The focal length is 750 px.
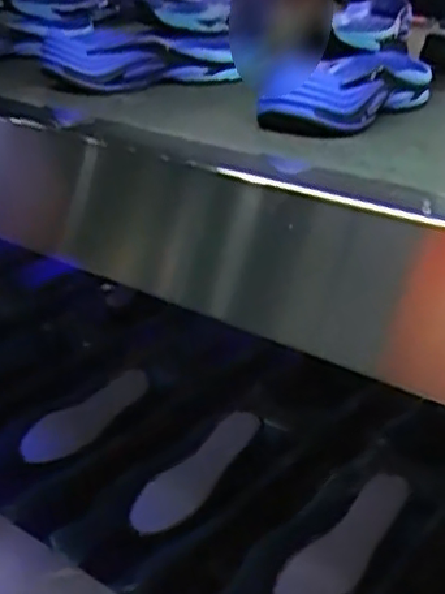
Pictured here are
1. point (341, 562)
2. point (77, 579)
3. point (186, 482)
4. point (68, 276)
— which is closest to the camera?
point (77, 579)

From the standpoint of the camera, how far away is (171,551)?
2.627 ft

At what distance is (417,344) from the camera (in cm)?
80.1

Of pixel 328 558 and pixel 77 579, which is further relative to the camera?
pixel 328 558

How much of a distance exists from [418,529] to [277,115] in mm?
500

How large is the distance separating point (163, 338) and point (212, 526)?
0.440 meters

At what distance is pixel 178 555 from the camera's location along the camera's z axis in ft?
2.618

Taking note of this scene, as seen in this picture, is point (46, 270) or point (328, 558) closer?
point (328, 558)

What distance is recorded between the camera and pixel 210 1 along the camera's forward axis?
107.8cm

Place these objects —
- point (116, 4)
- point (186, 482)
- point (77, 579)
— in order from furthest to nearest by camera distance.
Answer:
point (116, 4) > point (186, 482) > point (77, 579)

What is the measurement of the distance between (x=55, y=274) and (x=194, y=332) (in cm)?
34.1

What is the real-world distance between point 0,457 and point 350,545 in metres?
0.445

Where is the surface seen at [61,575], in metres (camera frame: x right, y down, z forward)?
(-0.155, 0.268, 0.686)

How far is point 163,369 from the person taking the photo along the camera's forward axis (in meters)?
1.200

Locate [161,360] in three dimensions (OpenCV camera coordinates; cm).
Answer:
(-9.7, 10.2, 119.5)

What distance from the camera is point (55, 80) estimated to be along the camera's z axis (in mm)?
634

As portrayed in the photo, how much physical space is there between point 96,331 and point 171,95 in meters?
0.604

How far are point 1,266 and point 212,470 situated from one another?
715 millimetres

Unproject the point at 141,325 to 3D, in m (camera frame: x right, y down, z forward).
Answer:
(-0.132, 0.046, 1.210)

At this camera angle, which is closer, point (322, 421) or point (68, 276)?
point (322, 421)

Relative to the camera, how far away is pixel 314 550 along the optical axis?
0.763 m

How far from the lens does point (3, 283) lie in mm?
1347

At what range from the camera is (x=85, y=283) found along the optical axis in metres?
1.320
